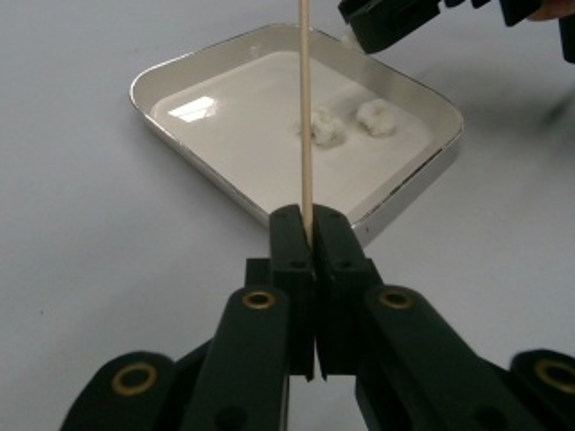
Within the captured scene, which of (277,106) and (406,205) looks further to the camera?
(277,106)

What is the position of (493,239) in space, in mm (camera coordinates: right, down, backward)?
(102, 12, -199)

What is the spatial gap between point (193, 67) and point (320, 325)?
20.5 centimetres

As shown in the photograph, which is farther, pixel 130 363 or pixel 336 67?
pixel 336 67

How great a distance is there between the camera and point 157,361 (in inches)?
2.33

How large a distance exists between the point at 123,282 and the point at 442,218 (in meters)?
0.156

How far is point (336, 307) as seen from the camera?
76 mm

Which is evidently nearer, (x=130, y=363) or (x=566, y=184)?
(x=130, y=363)

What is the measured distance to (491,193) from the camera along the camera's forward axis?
0.725ft

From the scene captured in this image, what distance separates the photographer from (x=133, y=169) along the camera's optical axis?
194 mm

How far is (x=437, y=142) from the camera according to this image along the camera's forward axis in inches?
9.34

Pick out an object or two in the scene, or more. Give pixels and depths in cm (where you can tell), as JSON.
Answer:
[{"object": "balls", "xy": [324, 126], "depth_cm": 21.4}, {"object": "tray", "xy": [189, 81], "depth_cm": 24.0}, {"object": "thin wooden skewer", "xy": [302, 108]}]

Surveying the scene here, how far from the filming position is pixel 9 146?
0.193 m

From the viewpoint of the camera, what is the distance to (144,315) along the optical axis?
0.482ft

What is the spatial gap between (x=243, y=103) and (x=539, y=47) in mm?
285

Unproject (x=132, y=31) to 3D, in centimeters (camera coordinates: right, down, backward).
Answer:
(-11.5, -13.7, -28.1)

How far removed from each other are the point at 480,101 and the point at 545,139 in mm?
49

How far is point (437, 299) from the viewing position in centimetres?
17.2
